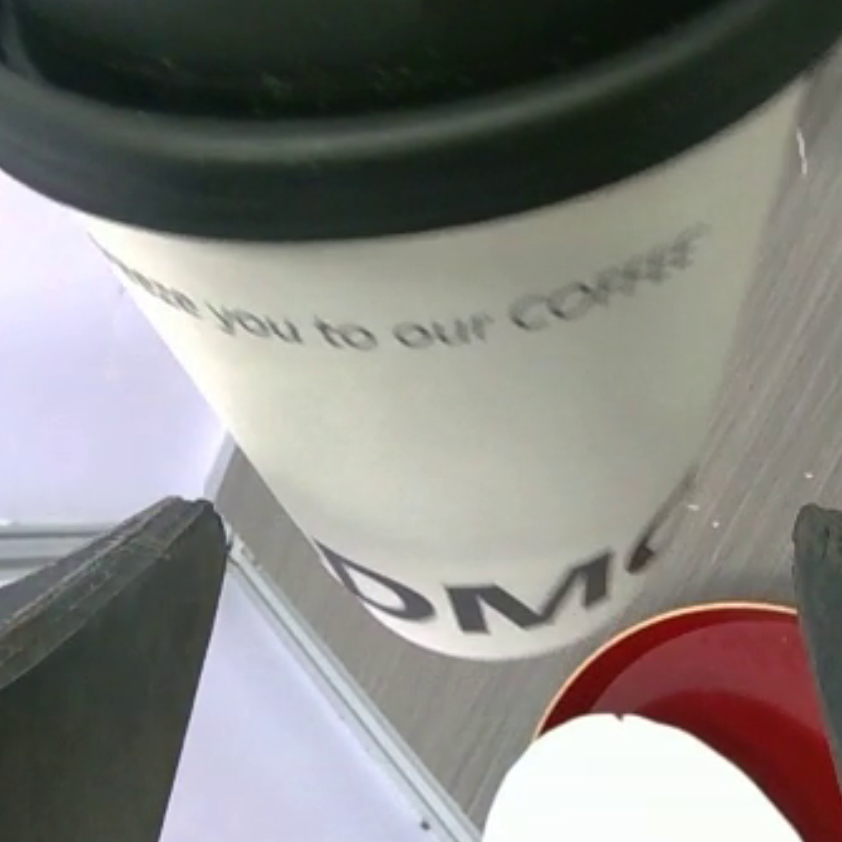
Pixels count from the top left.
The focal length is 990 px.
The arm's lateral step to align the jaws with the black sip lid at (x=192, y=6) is 2.1 centimeters left.
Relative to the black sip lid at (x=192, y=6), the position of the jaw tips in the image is lower.
